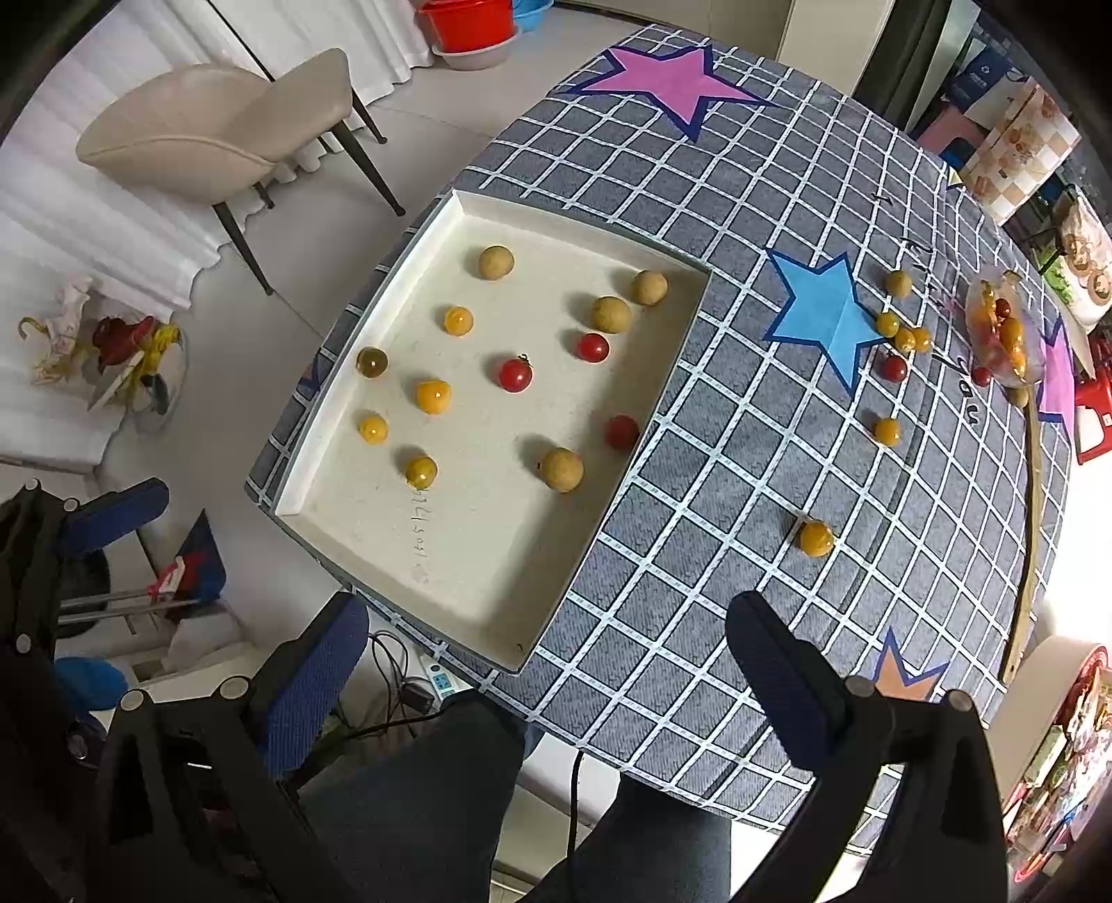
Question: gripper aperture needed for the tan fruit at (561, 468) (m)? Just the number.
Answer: 0.026

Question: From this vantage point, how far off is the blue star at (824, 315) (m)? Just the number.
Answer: 0.268

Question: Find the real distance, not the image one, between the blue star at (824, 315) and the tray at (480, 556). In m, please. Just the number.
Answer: 0.318

